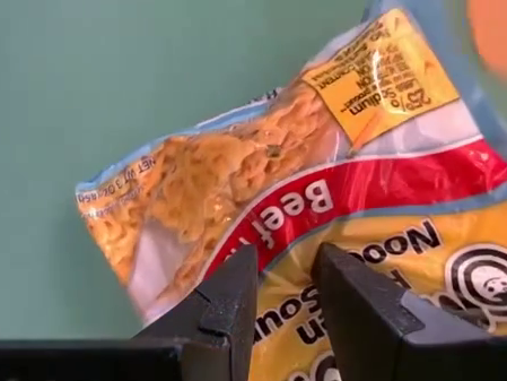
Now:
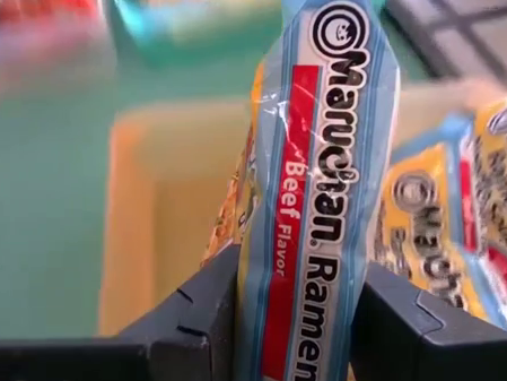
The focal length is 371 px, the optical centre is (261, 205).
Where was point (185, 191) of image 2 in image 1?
out of view
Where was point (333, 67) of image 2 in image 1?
moved
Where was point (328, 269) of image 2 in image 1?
moved
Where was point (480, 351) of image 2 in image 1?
on the gripper
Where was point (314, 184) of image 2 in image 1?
moved
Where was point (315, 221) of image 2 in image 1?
moved
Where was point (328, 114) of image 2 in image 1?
moved
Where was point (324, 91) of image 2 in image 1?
moved
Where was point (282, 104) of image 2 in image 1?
moved
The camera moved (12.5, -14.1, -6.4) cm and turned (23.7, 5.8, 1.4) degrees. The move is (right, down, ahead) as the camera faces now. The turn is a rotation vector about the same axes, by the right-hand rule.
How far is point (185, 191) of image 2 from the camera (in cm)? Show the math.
In image 1: out of view, so can't triangulate
Depth ~ 27.7 cm
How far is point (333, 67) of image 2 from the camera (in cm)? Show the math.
In image 1: it moved, so can't triangulate
Depth ~ 7.2 cm
